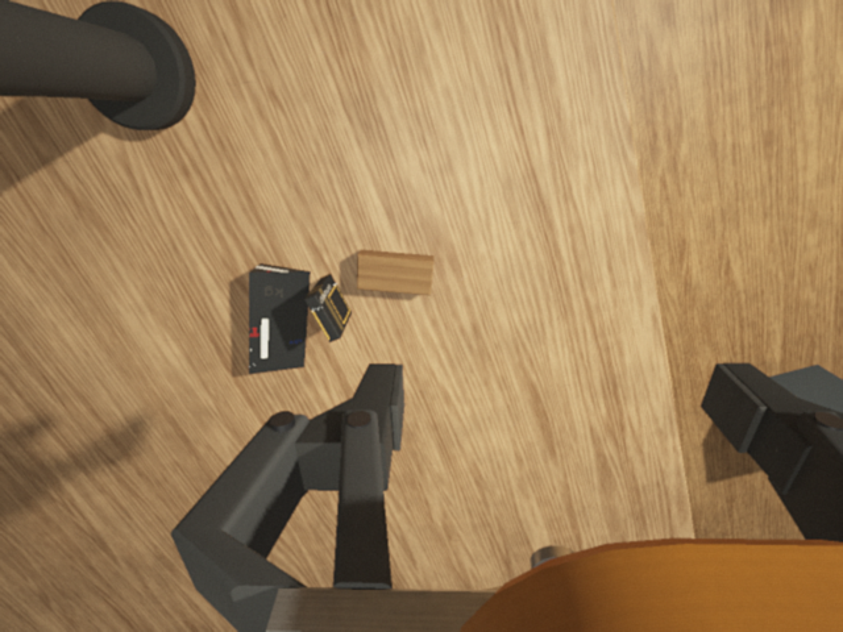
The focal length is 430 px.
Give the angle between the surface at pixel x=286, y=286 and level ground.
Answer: 31°.
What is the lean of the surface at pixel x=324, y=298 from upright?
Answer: 1°.
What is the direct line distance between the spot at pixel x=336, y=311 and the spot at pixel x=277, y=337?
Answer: 8.1 cm.
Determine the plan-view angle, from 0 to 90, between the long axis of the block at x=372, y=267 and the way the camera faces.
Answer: 89°.
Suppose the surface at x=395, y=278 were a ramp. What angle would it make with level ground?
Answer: 0°.
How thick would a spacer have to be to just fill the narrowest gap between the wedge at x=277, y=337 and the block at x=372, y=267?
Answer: 4.9 cm.
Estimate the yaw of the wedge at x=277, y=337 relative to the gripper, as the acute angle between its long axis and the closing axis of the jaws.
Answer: 80°.
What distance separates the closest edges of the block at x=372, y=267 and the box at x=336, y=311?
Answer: 2.2 cm.
